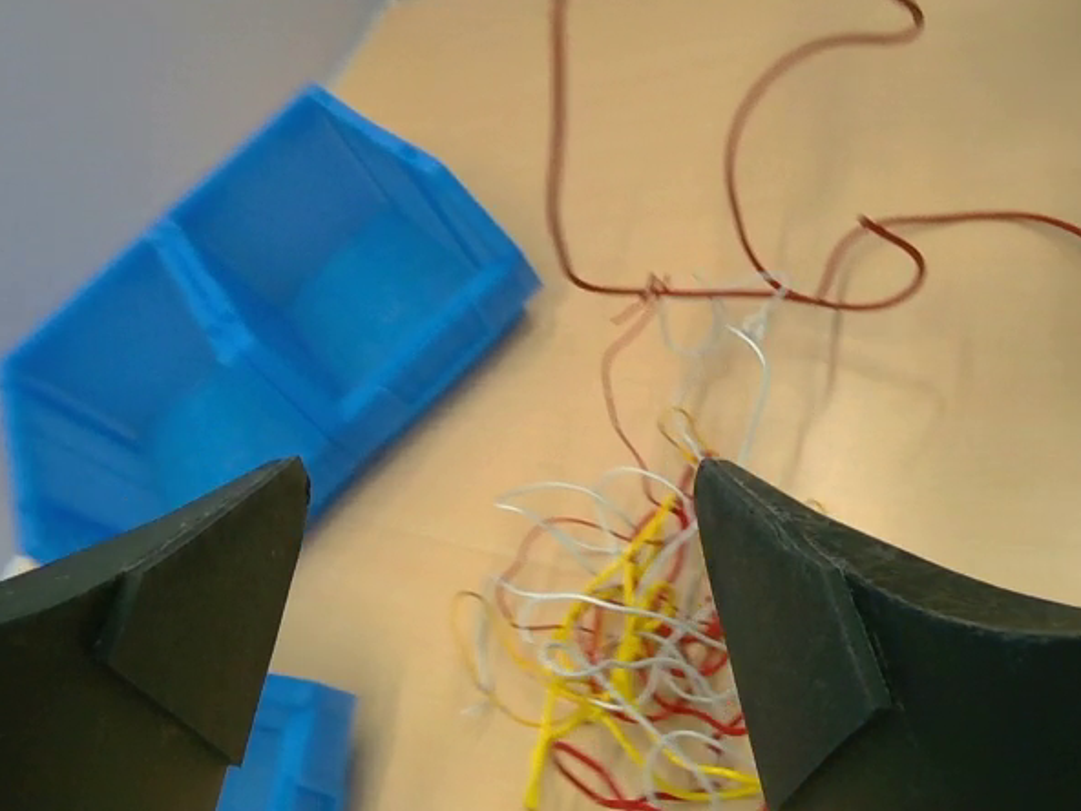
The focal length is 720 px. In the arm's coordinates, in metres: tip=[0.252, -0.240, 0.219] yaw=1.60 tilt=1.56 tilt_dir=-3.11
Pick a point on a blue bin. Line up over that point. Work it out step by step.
Blue bin: at (260, 355)
Where the gripper would land: (731, 704)
Error right in the picture ≈ -0.191 m
Error up in the picture ≈ 0.172 m
Picture right, in the arm's axes = (cos(yaw), sin(yaw)) = (cos(1.60), sin(1.60)) = (-0.029, 1.000)
Picture up, in the arm's axes = (-sin(yaw), cos(yaw)) = (-1.000, -0.029)
Move = error right * picture right + error up * picture up = -0.191 * (-0.029, 1.000) + 0.172 * (-1.000, -0.029) = (-0.166, -0.196) m
New position = tip + move = (0.252, -0.240) + (-0.166, -0.196) = (0.086, -0.436) m
Distance to move = sqrt((-0.166)^2 + (-0.196)^2) = 0.257 m
Lined up before the move (within 0.02 m)? 0.257 >= 0.02, so no
